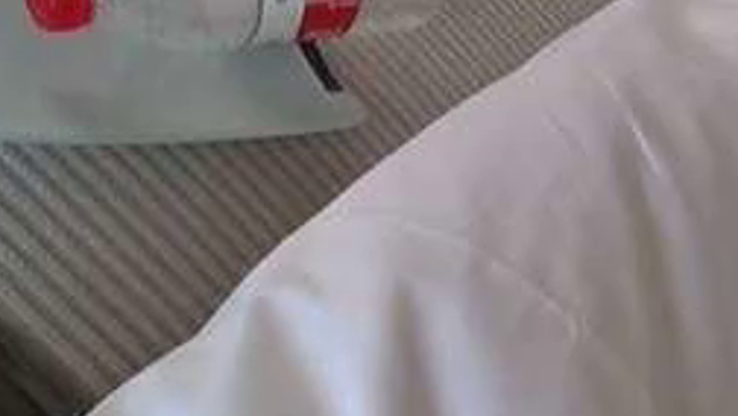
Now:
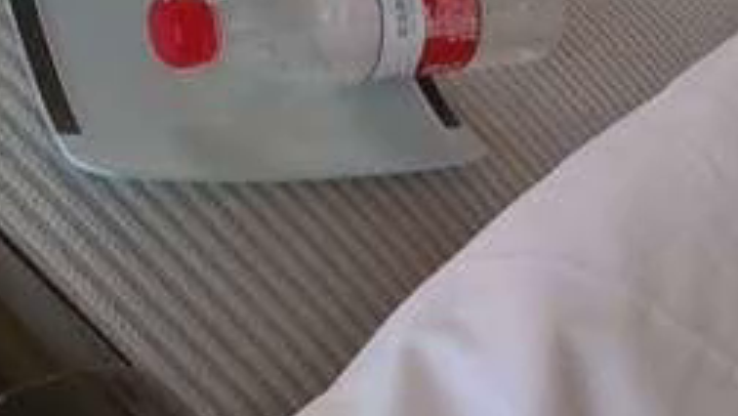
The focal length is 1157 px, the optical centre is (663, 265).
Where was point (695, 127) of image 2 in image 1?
[552, 93]
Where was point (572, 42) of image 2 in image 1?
[459, 8]
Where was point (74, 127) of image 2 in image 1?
out of view
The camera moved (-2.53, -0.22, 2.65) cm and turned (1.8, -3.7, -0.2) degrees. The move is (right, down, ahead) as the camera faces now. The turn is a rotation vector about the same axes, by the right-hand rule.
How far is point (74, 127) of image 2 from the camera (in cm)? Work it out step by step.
Match in image 1: out of view, so can't triangulate
Depth by eye ≈ 46.8 cm
